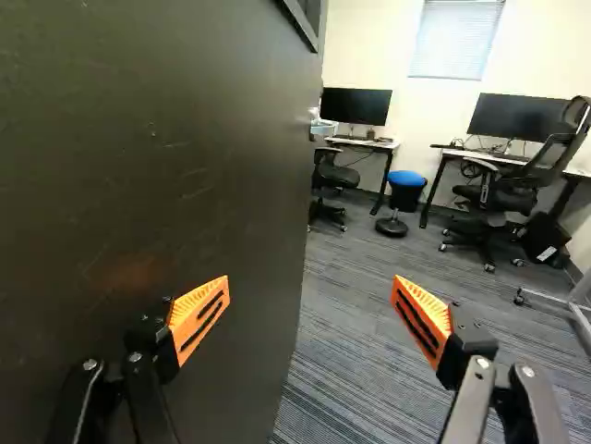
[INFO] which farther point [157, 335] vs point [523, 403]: point [157, 335]
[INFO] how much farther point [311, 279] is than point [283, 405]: 0.67 m
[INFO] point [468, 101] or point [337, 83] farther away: point [337, 83]
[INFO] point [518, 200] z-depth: 1.61 m
